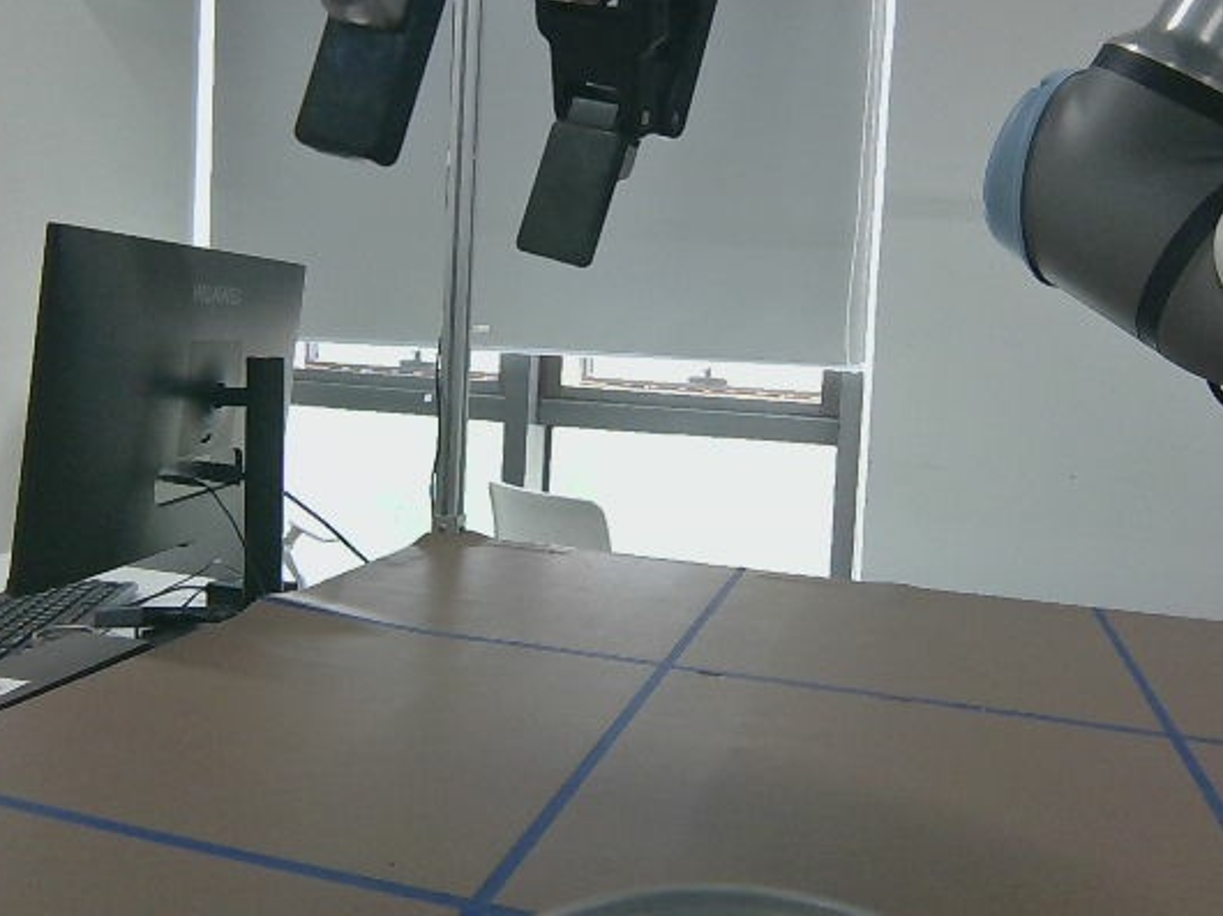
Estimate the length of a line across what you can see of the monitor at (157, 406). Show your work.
True span ≈ 31.0 cm
Endpoints: (139, 559), (176, 245)
Apparent span = √((176 − 139)² + (559 − 245)²) = 316 px
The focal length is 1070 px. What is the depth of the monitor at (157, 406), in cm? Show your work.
Distance from the camera = focal length × true span ÷ apparent span = 1070 × 31.0 ÷ 316 = 105.0 cm
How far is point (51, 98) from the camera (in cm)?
233.8
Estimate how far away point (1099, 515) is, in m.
2.347
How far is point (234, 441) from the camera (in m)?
1.227
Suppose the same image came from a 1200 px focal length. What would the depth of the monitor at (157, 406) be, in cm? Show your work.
Distance from the camera = focal length × true span ÷ apparent span = 1200 × 31.0 ÷ 316 = 117.7 cm
